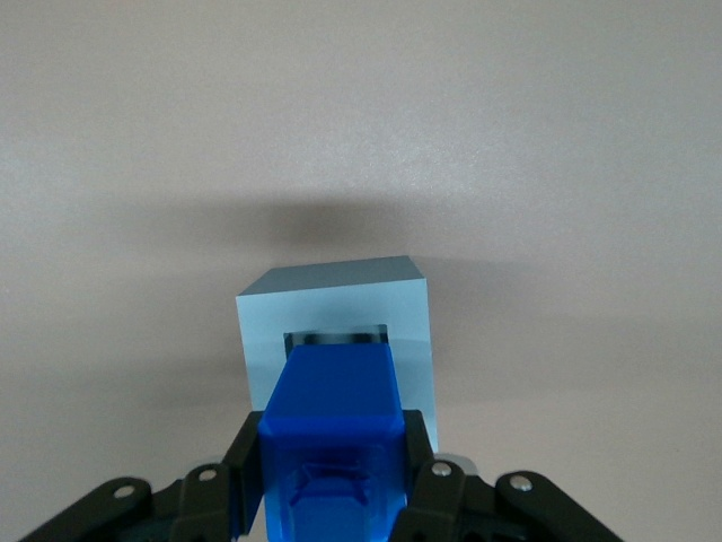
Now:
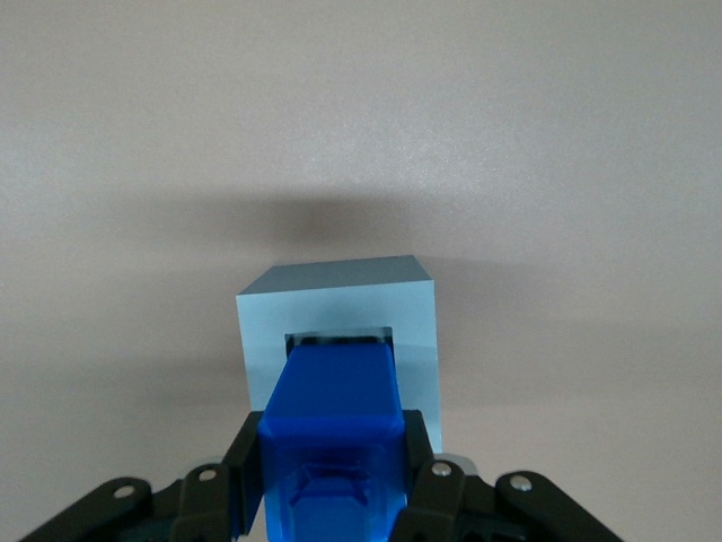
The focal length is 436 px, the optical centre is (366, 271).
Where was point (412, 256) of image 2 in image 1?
[406, 256]
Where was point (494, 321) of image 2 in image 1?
[488, 318]
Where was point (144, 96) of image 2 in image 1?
[144, 105]
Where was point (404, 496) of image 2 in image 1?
on the gripper
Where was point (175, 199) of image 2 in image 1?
[175, 204]
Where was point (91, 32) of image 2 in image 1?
[92, 43]
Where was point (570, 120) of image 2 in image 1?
[557, 122]
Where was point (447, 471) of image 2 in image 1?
on the gripper
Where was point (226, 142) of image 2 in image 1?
[224, 149]
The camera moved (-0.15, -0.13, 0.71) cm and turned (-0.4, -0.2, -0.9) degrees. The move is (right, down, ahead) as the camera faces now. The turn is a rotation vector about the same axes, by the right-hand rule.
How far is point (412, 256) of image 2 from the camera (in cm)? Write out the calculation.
Match in image 1: (406, 256)
Lens distortion: small
Corrected for the turn = (406, 256) rotated by (0.4, 0.2, 0.9) degrees = (408, 254)
Parallax in x = 408 - 412 = -4 px, too small to triangulate
Depth ≈ 26.9 cm
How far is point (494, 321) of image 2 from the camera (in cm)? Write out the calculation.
Match in image 1: (488, 318)
Lens distortion: small
Corrected for the turn = (488, 318) rotated by (0.4, 0.2, 0.9) degrees = (489, 317)
Parallax in x = 489 - 494 = -5 px, too small to triangulate
Depth ≈ 28.1 cm
